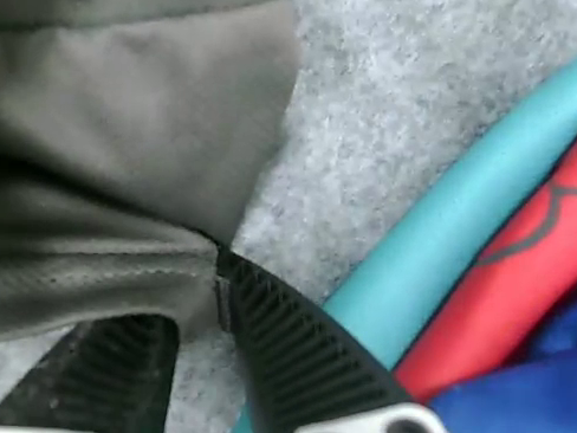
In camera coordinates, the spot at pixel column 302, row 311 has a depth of 10 centimeters.
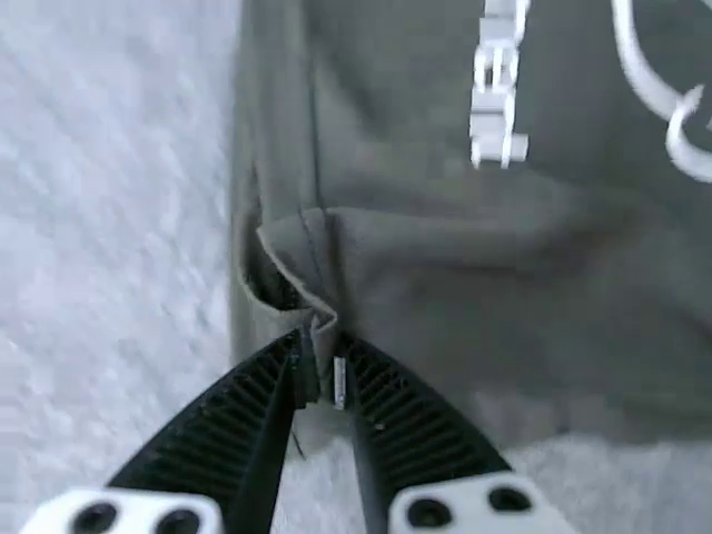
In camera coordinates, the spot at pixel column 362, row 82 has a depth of 15 centimeters.
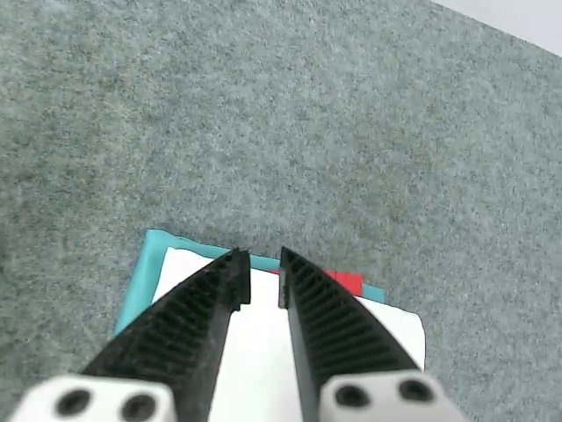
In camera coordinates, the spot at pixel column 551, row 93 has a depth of 38 centimeters.
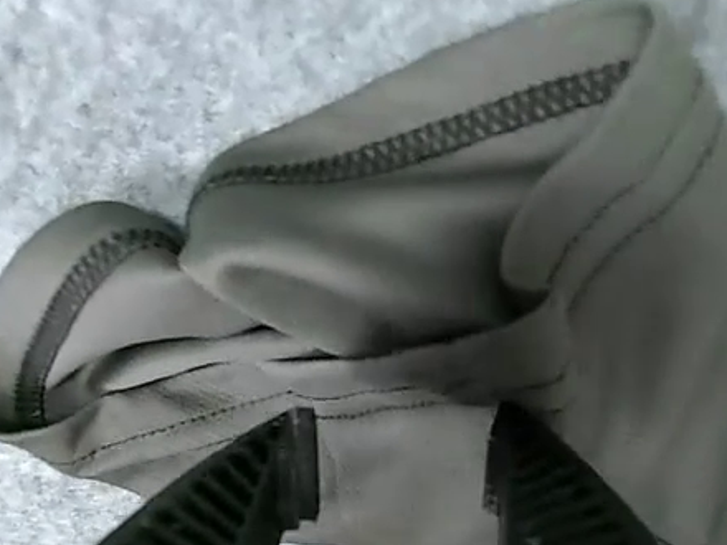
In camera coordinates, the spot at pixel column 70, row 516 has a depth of 21 centimeters.
